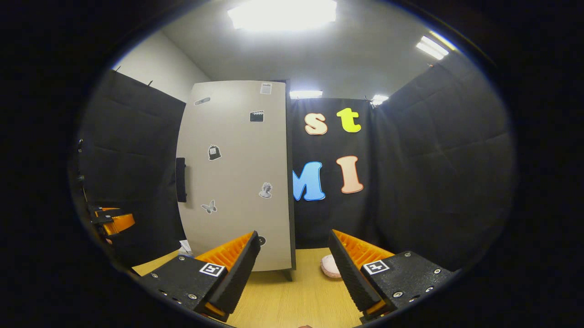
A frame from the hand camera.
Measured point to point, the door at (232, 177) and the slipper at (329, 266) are 0.578 meters apart.
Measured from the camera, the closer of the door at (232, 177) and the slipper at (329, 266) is the door.
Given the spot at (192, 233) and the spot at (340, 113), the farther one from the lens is the spot at (340, 113).
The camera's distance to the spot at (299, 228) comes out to 0.927 meters.
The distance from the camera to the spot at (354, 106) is 1.156 meters.
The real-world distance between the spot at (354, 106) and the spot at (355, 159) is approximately 0.600 meters.
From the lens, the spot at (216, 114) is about 0.362 meters away.
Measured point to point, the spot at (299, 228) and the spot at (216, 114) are 0.909 meters apart.
